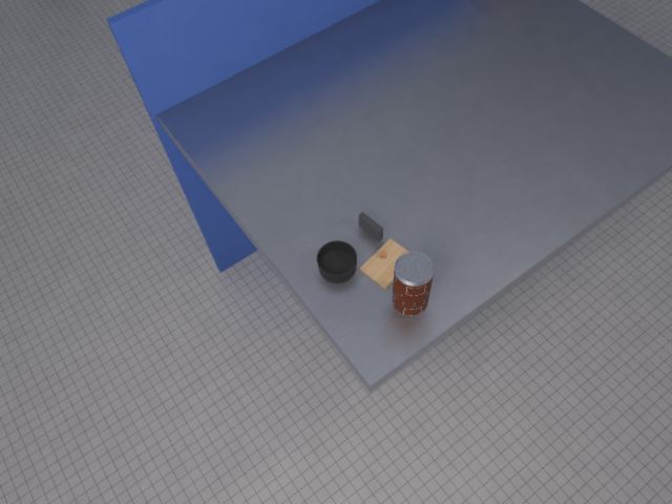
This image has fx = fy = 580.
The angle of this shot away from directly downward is 32 degrees.
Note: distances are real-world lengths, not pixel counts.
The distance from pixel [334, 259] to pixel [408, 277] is 20.4 centimetres.
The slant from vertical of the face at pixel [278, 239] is 90 degrees.
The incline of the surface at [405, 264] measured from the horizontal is 0 degrees.
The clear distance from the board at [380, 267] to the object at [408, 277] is 1.5 centimetres.
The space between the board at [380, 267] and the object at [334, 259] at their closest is 0.7 centimetres.
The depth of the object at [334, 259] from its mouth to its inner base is 2.8 centimetres.
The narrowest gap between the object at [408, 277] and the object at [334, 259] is 8.2 centimetres.
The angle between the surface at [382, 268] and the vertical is 90 degrees.
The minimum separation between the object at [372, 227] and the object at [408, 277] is 10.5 centimetres.
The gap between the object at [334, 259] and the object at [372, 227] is 5.7 centimetres.
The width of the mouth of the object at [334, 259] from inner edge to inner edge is 7.2 centimetres.
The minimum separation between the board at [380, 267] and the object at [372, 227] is 1.3 centimetres.
